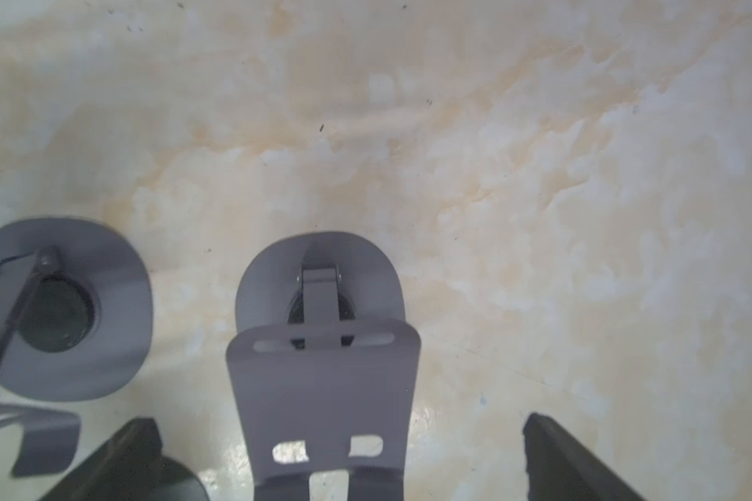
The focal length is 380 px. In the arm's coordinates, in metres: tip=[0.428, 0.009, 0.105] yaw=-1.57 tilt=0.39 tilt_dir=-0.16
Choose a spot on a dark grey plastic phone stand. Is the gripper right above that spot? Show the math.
Dark grey plastic phone stand: at (322, 354)
Going straight down, the gripper lands at: (340, 380)
Gap right in the image ≈ -0.006 m
Gap up in the image ≈ 0.009 m
Image right, in the arm's axes = (cos(yaw), sin(yaw)) = (cos(-1.57), sin(-1.57)) = (0.001, -1.000)
Image up, in the arm's axes = (-sin(yaw), cos(yaw)) = (1.000, 0.001)
Move = gap right · image right + gap up · image up = -0.006 · (0.001, -1.000) + 0.009 · (1.000, 0.001) = (0.009, 0.006) m
New position = tip + move = (0.428, 0.009) + (0.009, 0.006) = (0.437, 0.015) m
Distance to move = √(0.009² + 0.006²) = 0.011 m
Lined up (within 0.02 m)? 0.011 < 0.02, so yes
